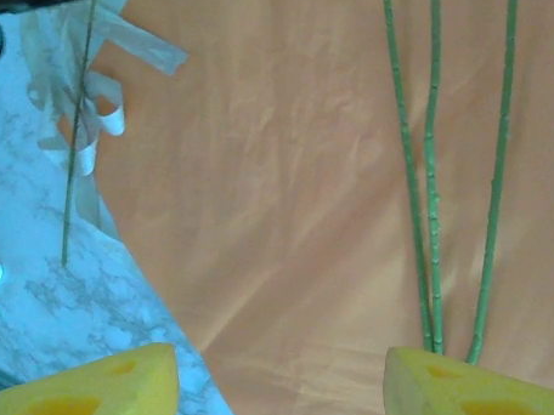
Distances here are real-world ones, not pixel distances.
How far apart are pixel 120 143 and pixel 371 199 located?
24.9cm

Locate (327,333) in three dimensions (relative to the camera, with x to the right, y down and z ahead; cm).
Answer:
(3.5, 8.8, 34.0)

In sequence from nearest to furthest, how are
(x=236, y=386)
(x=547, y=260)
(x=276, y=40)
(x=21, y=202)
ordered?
(x=547, y=260)
(x=276, y=40)
(x=236, y=386)
(x=21, y=202)

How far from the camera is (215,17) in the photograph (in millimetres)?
371

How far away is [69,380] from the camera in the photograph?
0.076 metres

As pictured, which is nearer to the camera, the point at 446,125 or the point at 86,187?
the point at 446,125

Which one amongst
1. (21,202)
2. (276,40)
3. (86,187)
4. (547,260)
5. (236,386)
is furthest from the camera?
(21,202)

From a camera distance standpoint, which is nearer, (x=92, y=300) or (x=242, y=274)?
(x=242, y=274)

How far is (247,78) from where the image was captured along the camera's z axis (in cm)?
35.9

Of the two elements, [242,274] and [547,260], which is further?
[242,274]

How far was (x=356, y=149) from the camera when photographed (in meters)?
0.316

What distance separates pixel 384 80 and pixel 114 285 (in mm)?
316

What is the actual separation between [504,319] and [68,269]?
413 mm

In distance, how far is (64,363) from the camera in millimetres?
515

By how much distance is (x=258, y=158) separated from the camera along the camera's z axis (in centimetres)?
36.0

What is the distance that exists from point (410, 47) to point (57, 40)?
14.52 inches

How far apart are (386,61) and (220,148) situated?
0.481 feet

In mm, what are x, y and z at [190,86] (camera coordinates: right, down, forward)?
(-72, -100, 390)

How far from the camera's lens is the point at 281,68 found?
34.2 cm

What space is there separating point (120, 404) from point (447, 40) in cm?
27.6

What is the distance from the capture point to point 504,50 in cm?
26.5

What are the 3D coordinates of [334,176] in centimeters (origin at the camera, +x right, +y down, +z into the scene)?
(3.9, -2.1, 32.7)

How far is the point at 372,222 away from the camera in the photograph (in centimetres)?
31.5
